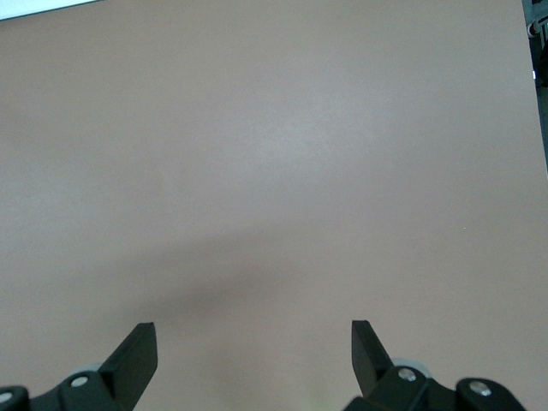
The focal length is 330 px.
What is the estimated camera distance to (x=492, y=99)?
0.65 m

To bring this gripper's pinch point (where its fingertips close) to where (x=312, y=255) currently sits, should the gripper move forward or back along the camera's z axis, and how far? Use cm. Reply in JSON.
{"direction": "forward", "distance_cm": 50.3}

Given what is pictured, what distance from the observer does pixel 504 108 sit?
2.152 feet

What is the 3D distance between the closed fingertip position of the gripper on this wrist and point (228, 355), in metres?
0.57

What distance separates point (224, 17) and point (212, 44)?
0.181ft

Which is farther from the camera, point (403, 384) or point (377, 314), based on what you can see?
point (377, 314)

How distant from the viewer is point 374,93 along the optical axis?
64.9cm

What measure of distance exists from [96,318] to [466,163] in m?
0.80

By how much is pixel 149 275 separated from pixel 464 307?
2.126 ft

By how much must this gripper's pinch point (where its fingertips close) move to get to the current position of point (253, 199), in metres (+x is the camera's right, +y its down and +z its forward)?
(-0.033, -0.075, 0.493)

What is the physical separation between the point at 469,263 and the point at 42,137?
0.88 m

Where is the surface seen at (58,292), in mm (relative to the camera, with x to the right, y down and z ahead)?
(-430, 169, 649)

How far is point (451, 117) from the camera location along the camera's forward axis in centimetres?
65.5

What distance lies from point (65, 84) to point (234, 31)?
34.0cm

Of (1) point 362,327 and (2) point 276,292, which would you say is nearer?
(1) point 362,327

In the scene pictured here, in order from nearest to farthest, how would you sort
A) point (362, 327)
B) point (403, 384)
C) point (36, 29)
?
1. point (403, 384)
2. point (362, 327)
3. point (36, 29)

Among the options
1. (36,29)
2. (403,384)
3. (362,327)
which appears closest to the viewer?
(403,384)

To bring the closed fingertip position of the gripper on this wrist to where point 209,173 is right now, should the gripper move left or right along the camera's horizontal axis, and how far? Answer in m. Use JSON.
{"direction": "left", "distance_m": 0.122}

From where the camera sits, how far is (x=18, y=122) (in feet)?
2.06

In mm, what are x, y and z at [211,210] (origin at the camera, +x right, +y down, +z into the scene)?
(-127, 7, 655)

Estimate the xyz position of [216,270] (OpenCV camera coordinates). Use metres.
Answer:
(-0.120, 0.127, 0.665)

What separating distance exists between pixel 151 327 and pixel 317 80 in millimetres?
595

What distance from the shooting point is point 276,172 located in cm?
66.2

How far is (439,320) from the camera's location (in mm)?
678

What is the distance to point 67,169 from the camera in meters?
0.64

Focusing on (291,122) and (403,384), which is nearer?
(403,384)

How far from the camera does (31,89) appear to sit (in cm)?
62.8
